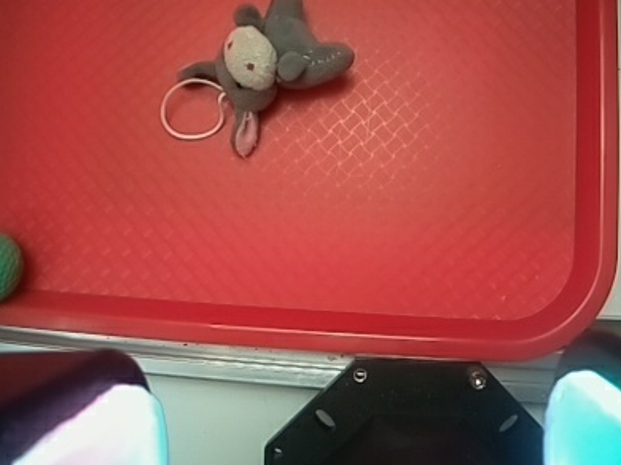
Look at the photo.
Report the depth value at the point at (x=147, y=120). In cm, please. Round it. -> 30
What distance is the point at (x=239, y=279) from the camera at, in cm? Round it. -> 30
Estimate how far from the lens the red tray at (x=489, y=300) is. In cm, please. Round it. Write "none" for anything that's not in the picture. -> 29
